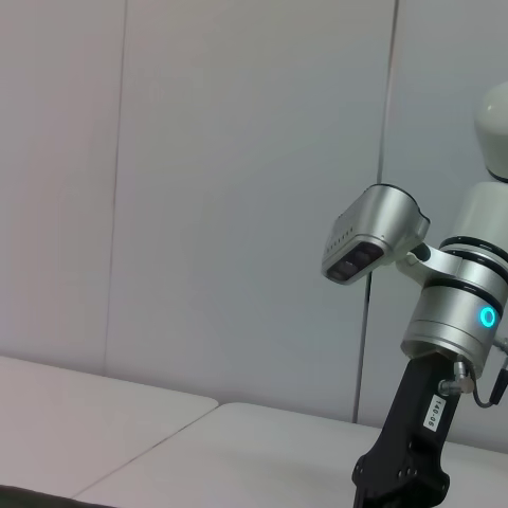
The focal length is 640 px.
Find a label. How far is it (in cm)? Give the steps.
Pixel: (434, 415)
Edge pixels: (429, 428), (439, 398)
Apparent size = √((439 - 429)² + (428 - 398)²) = 32 px
Actual size ≈ 2.3 cm
Distance = focal length × actual size / apparent size = 640 × 2.3 / 32 = 46.0 cm
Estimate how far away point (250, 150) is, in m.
0.88
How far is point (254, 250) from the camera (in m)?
0.89
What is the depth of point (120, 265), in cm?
94.2
